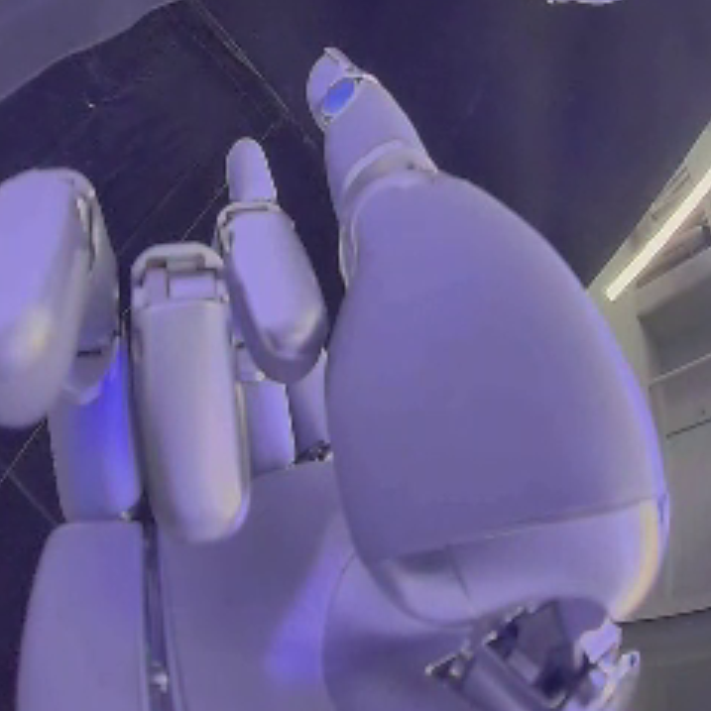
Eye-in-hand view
If you measured straight from pixel (703, 260) to pixel (670, 397) with a ruler, what would you get? No need to be exact.
approximately 825 millimetres
Which of the two, pixel (212, 28) or pixel (703, 260), is further from the camera?
pixel (703, 260)
Tell me how far into the scene pixel (590, 72) sits, measured from the camera. No need to be exact.
approximately 809 millimetres
Estimate the distance from the camera to pixel (670, 397). No need to be exact.
approximately 2391 millimetres
